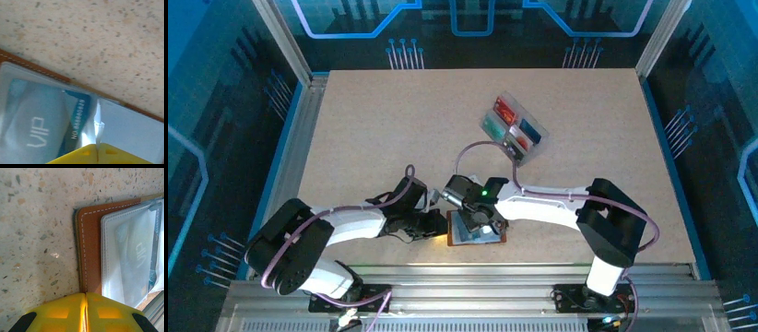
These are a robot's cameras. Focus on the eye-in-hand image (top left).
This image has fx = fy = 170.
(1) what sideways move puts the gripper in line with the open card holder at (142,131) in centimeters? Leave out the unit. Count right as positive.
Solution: +3.5
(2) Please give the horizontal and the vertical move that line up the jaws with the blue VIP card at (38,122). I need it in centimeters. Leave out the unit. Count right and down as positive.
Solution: [-4.0, -0.1]
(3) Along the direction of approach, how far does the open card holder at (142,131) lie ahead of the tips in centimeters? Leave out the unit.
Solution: 3.6
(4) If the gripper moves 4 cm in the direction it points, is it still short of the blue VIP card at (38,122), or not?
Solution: no
